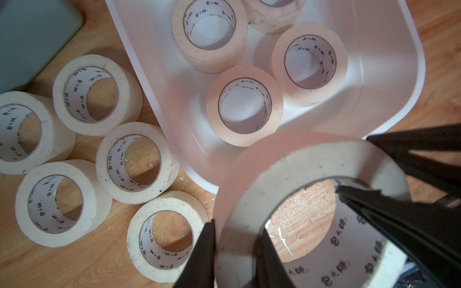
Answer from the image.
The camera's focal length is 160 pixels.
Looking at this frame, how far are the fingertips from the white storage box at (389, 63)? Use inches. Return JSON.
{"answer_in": 11}

